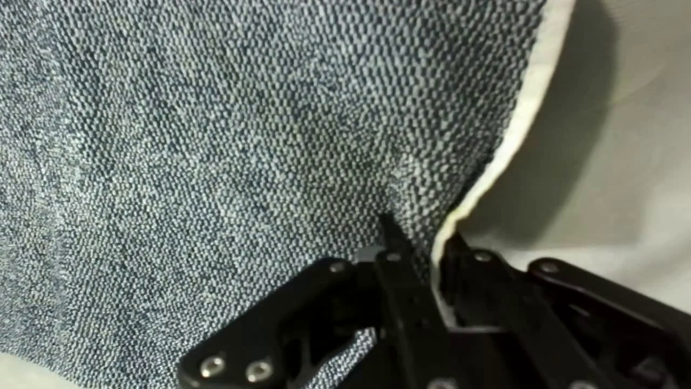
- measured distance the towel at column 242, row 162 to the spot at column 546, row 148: 5.0 inches
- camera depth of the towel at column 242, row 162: 7.0 inches
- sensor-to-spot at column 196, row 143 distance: 7.1 inches
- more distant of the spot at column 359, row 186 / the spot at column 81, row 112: The spot at column 81, row 112
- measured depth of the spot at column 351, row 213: 6.6 inches
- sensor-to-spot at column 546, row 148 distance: 6.0 inches
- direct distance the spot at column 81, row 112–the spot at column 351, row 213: 5.7 inches
